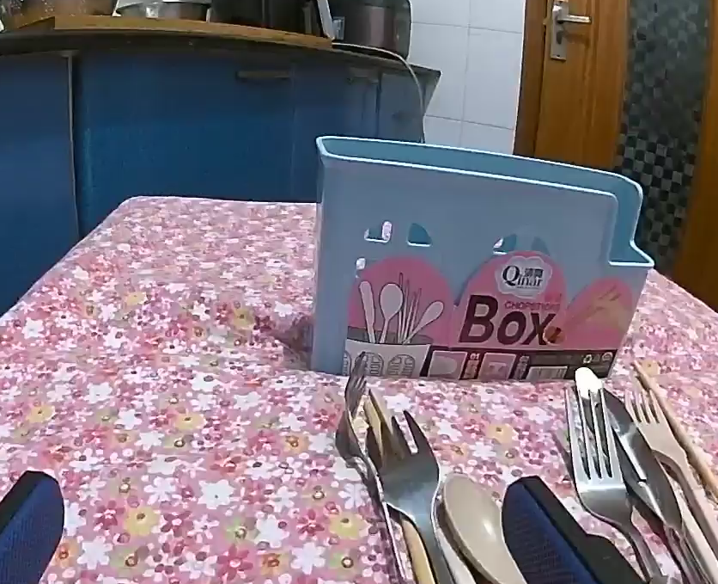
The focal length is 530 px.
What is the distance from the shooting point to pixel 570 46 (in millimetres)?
1297

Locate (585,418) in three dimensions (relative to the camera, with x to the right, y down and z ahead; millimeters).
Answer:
(114, 60, 242)

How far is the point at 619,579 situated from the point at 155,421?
19.2 cm

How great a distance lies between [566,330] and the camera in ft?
0.89

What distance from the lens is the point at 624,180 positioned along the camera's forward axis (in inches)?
11.57

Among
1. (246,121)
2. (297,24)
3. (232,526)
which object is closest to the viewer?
(232,526)

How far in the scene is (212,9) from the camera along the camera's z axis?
1124 millimetres

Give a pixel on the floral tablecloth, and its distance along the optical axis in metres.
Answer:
(202, 444), 0.200 metres

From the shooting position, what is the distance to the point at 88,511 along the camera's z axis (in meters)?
0.15

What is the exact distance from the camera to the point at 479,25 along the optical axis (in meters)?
1.43

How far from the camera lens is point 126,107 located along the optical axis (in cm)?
57.7

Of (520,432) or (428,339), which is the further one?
(428,339)

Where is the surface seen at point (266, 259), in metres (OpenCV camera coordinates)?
(-0.071, -0.025, 0.402)

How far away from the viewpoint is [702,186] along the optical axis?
1278mm

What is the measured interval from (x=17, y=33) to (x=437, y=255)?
18.00 inches

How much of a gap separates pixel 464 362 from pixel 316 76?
2.739 ft

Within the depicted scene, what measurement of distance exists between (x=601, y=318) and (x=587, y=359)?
0.03 m

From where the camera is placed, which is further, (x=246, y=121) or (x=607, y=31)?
(x=607, y=31)
